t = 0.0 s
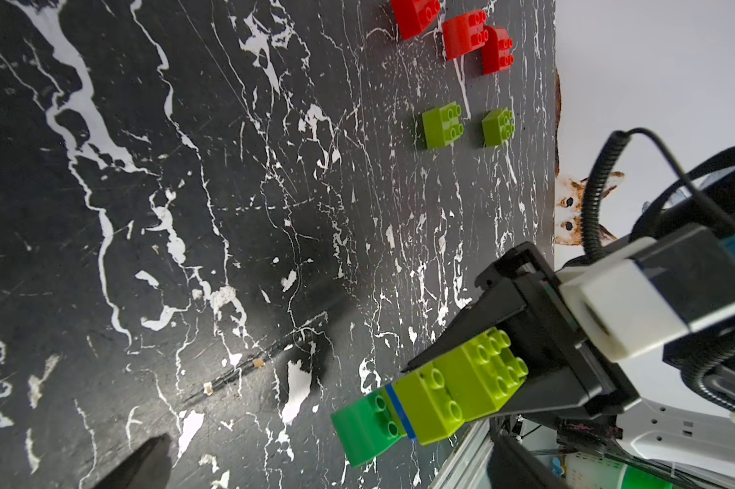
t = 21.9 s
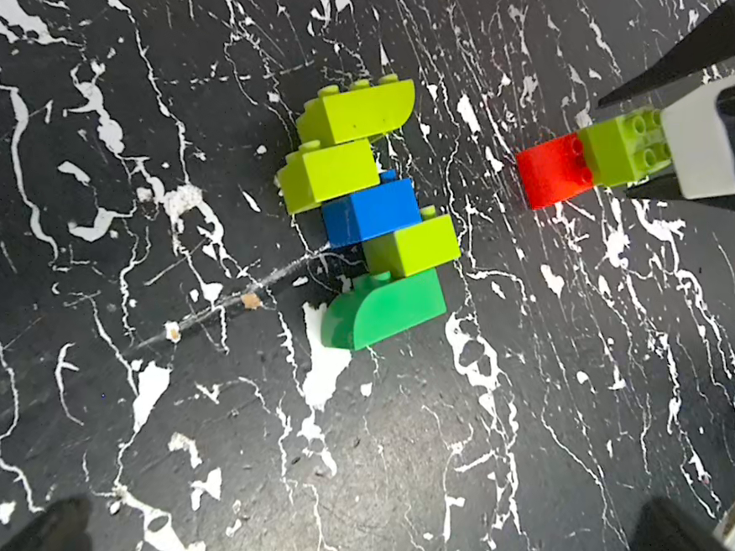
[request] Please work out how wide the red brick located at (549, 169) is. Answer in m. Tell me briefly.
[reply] That'd be about 0.035 m.
